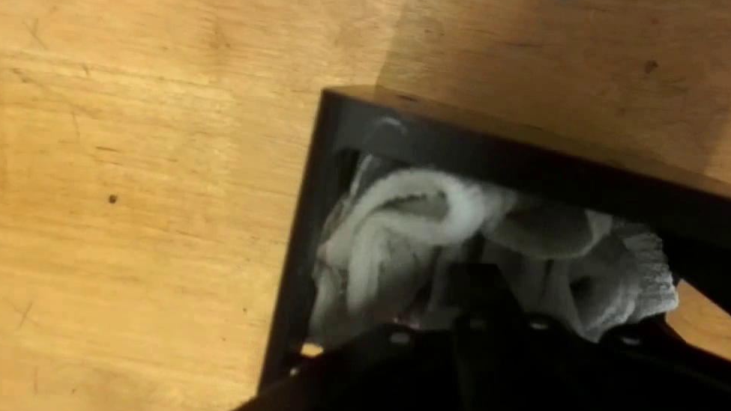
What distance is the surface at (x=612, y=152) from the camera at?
The depth is 23.8 cm.
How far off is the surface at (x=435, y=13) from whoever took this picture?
Its depth is about 23.3 cm.
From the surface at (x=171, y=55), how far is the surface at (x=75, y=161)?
It's about 7.1 cm.
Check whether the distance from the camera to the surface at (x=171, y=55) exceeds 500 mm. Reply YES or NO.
NO
